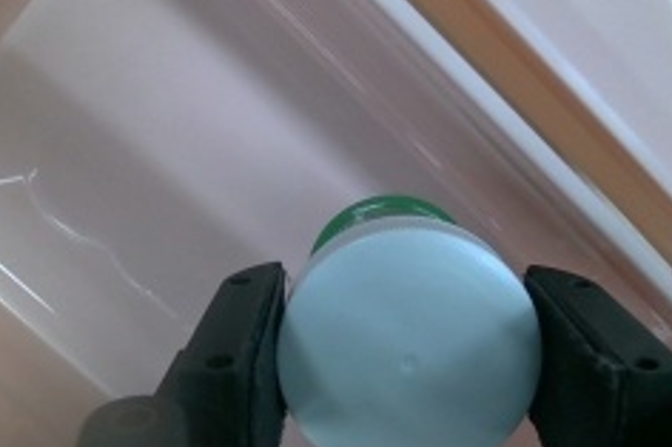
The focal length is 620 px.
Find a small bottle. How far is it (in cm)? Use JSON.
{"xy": [411, 354], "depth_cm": 8.9}
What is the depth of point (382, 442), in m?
0.091
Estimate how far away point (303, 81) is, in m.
0.210
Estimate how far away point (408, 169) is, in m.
0.215
